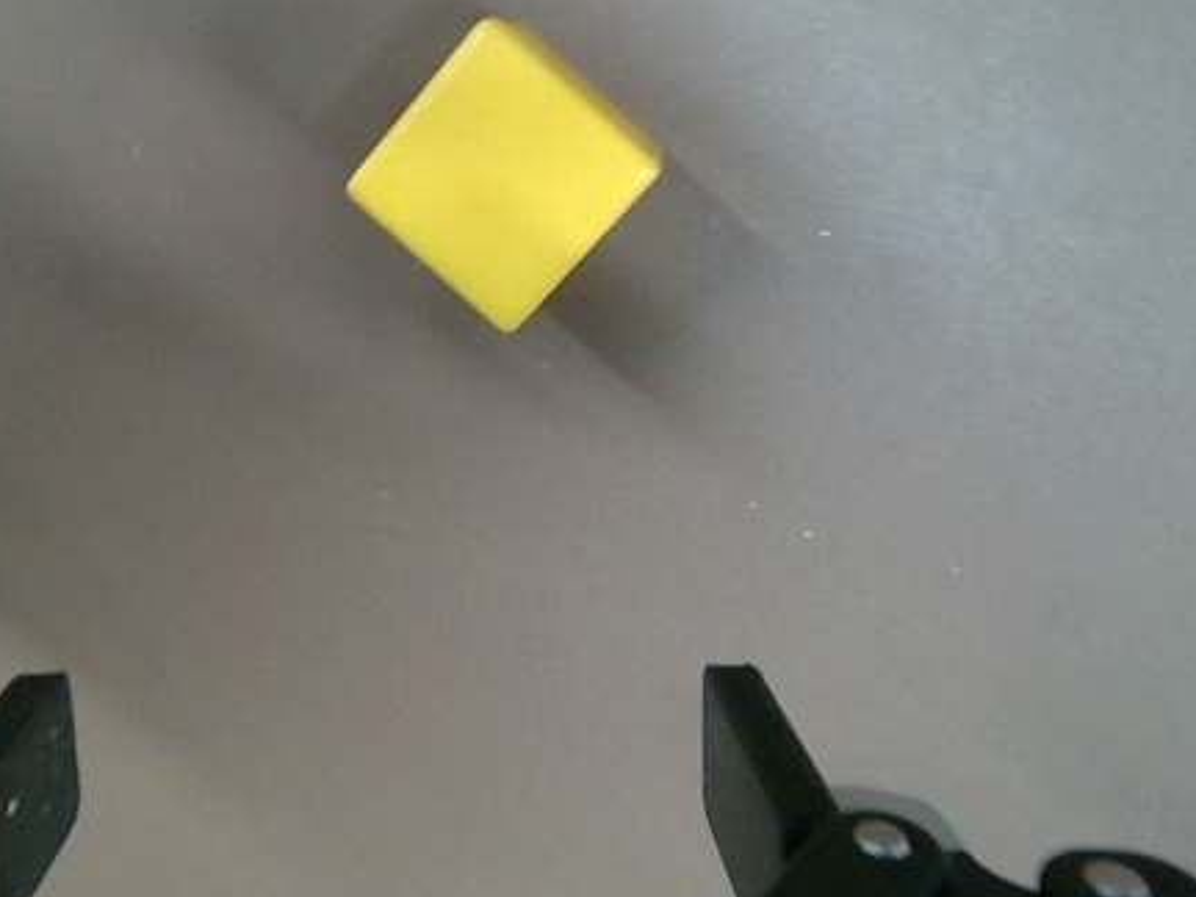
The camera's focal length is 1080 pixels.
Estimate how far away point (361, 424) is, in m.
0.303
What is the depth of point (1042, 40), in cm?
25.1
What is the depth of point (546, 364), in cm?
29.0
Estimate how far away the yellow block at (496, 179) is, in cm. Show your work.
Real size ≈ 5.3 cm
Edges: (424, 260), (585, 81)
Size in the image = √((585 - 424)² + (260 - 81)²) = 241 px
Distance = focal length × real size / size in the image = 1080 × 5.3 / 241 = 23.8 cm
